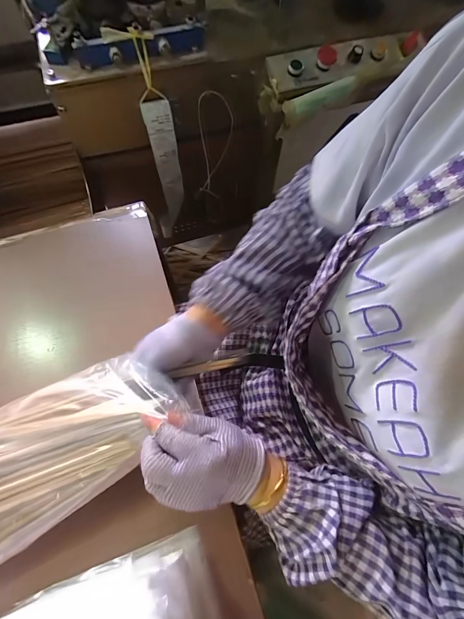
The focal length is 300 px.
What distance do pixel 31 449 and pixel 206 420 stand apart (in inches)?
7.85

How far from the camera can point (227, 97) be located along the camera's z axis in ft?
1.99

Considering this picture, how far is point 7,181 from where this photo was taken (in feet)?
2.29

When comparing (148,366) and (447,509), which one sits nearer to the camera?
(447,509)

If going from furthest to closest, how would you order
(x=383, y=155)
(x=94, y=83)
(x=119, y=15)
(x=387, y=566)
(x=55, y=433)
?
(x=119, y=15), (x=94, y=83), (x=55, y=433), (x=387, y=566), (x=383, y=155)

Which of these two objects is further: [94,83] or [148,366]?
[94,83]

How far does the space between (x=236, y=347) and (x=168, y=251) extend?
27.09 inches

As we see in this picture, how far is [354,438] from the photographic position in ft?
0.86

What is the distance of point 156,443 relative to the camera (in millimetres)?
275

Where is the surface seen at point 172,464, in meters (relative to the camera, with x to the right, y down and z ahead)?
(-0.053, 0.137, 0.262)

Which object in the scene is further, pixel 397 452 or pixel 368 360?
pixel 368 360

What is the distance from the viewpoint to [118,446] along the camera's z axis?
0.32m

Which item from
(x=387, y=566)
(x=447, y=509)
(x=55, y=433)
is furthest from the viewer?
(x=55, y=433)

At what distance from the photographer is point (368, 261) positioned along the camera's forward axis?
21.9 centimetres

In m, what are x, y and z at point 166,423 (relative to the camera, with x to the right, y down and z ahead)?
(-0.061, 0.107, 0.278)

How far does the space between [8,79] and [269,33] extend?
1.773 ft

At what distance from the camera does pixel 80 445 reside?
0.32 metres

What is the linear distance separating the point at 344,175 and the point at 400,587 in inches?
14.29

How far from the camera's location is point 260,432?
18.34 inches

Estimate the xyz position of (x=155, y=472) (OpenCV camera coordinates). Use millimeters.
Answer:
(-66, 141, 256)

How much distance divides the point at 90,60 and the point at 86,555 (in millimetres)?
724

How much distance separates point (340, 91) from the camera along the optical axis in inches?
22.85

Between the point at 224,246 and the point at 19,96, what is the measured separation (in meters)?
0.66
